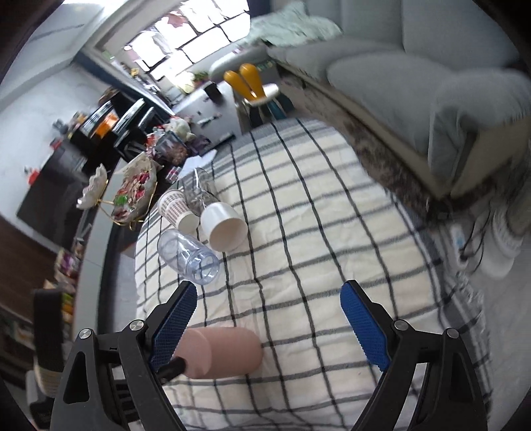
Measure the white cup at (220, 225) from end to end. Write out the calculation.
True size ~ 8.4 cm
Opposite edges: (205, 208), (238, 246)
Size in the image = sqrt((238 - 205)**2 + (246 - 208)**2) = 50 px
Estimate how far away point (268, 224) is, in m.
0.34
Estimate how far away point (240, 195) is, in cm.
39.9
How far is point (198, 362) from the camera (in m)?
0.16
